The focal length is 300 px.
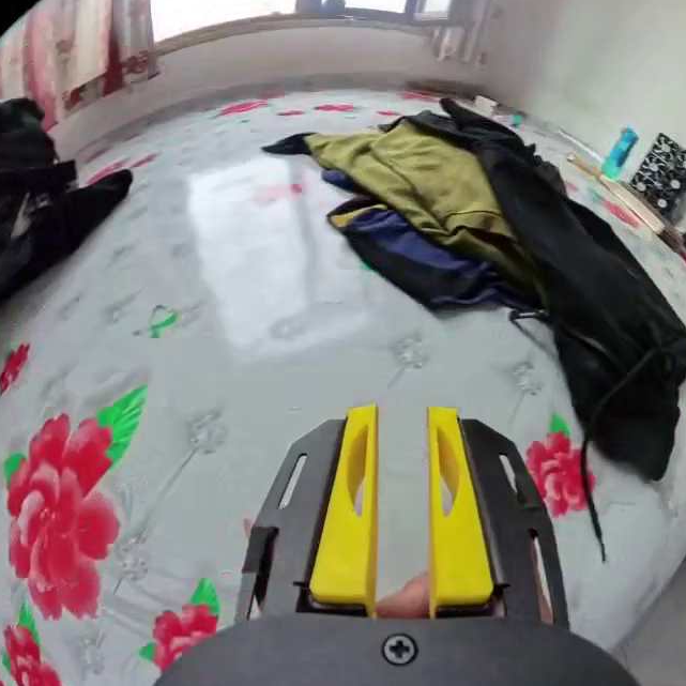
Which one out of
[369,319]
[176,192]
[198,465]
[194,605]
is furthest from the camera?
[176,192]

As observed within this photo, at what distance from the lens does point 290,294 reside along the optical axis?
0.303m

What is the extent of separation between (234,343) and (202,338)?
35 millimetres

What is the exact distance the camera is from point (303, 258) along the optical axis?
33.9 cm

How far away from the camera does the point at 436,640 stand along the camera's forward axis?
32 mm

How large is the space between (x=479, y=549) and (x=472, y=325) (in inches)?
9.96

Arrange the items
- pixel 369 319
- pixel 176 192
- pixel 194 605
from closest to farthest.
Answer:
1. pixel 194 605
2. pixel 369 319
3. pixel 176 192

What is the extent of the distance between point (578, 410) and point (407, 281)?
210mm

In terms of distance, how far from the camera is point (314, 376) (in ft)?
0.798

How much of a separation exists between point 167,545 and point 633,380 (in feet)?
1.269

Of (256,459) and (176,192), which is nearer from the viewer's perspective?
(256,459)

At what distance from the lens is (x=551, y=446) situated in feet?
0.642

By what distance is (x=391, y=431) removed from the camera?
0.694 feet

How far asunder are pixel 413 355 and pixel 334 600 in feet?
0.725

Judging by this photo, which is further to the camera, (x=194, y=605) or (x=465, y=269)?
(x=465, y=269)

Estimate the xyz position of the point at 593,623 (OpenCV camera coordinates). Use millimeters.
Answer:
(182, 197, 99)

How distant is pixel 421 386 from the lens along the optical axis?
0.772 feet

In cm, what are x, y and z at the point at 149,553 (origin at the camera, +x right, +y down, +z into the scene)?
(-14.9, 13.9, 15.8)

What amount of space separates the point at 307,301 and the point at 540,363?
0.236 metres

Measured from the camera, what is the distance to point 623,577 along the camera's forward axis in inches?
4.57

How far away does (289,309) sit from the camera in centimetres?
29.0

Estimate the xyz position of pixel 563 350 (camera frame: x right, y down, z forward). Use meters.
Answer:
(0.211, -0.003, 0.241)

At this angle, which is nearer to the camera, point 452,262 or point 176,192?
point 452,262
